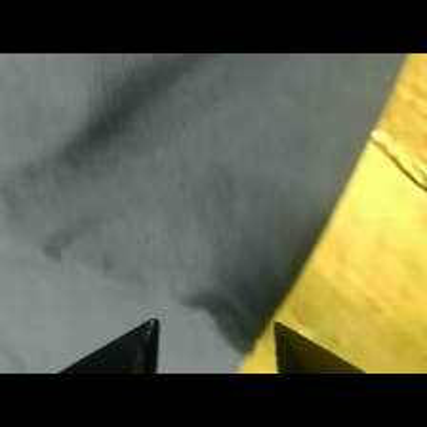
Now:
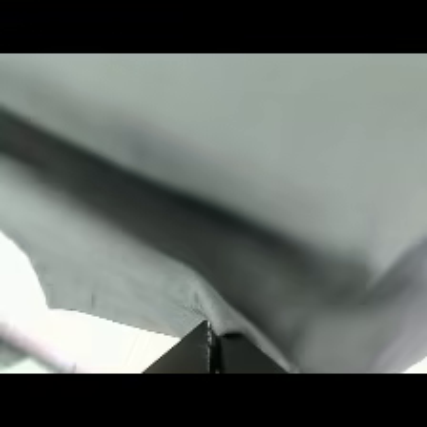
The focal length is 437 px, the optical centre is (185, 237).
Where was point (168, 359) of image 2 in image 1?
on the gripper
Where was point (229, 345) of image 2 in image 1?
on the gripper
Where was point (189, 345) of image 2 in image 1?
on the gripper
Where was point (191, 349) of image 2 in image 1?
on the gripper
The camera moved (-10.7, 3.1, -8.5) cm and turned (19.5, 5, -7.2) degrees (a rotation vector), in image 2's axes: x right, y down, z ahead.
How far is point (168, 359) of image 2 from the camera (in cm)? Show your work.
Same point in image 1: it moves with the camera, so can't triangulate
Depth: about 14.6 cm
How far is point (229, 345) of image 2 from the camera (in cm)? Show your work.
Same point in image 1: it moves with the camera, so can't triangulate
Depth: about 16.0 cm
